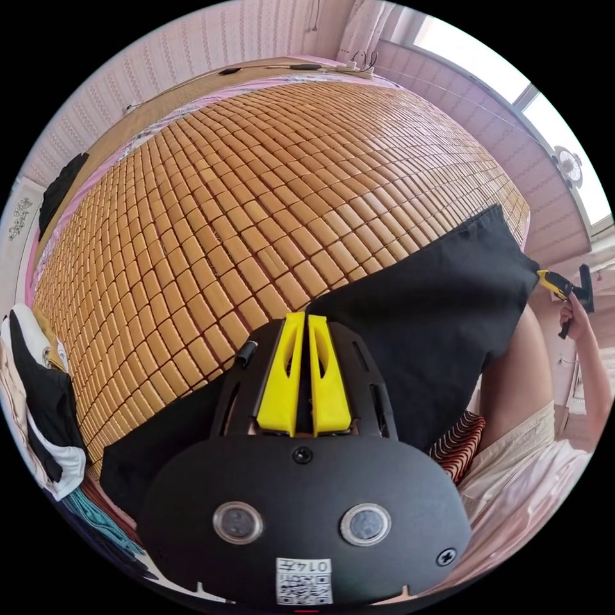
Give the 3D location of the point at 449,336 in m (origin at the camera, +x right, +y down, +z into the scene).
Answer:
(0.176, 0.029, 0.188)

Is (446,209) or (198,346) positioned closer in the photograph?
(198,346)

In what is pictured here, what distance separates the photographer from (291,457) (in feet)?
0.148

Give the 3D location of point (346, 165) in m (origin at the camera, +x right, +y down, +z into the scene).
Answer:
(0.059, -0.242, 0.232)

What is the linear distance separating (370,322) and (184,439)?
242 mm

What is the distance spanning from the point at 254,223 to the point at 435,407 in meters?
0.323

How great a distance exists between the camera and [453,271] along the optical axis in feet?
0.654

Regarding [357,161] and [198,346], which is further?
[357,161]

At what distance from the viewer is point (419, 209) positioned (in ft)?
0.753

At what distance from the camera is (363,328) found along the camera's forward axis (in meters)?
0.178

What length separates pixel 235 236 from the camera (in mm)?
199

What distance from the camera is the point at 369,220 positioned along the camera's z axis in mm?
218

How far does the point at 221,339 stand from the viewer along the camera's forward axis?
178 millimetres

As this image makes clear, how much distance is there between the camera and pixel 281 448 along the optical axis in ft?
0.155

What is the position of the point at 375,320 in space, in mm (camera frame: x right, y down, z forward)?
(68, 7, 181)

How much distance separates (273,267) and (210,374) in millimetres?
137

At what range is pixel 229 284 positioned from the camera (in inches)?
7.38

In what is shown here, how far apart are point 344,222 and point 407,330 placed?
15.3 cm

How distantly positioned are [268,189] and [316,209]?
0.076m

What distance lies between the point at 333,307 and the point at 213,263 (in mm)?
148
